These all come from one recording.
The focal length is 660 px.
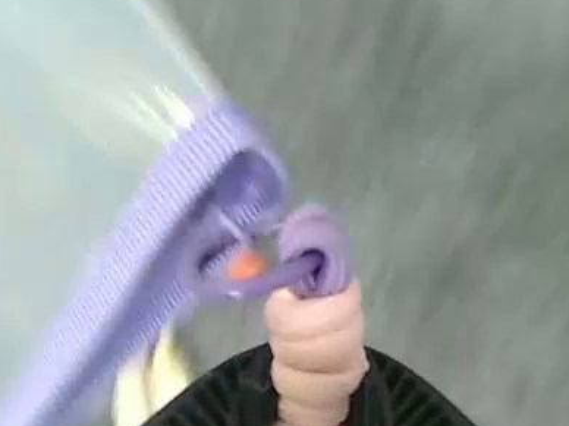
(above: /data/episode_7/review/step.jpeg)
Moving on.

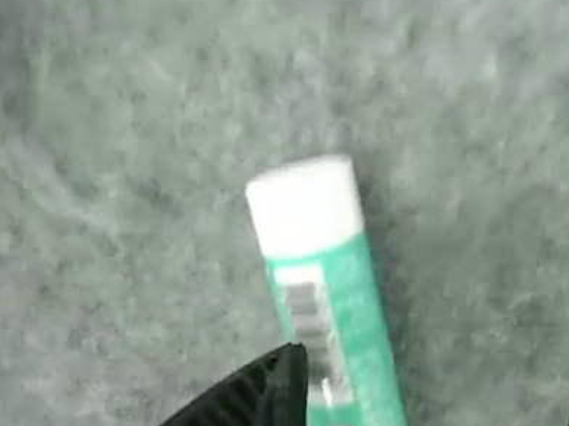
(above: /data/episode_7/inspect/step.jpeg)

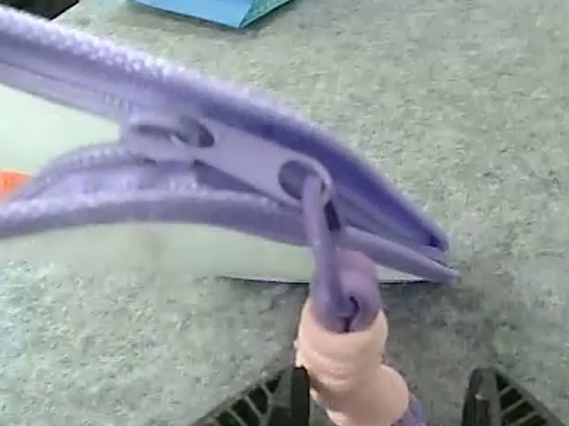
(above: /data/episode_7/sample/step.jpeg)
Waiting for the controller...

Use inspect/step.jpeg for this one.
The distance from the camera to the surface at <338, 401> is 12.1cm.
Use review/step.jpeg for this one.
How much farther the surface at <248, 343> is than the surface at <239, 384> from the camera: 13.6cm.
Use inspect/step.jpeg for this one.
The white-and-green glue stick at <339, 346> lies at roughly 11.6cm from the camera.
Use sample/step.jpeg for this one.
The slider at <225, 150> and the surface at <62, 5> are 87.9cm apart.
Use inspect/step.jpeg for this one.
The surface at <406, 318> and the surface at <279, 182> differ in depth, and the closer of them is the surface at <279, 182>.
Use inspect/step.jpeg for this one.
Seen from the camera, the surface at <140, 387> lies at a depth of 14.4cm.
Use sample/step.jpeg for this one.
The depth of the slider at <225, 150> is 11.0cm.
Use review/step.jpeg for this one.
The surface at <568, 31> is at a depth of 24.8cm.
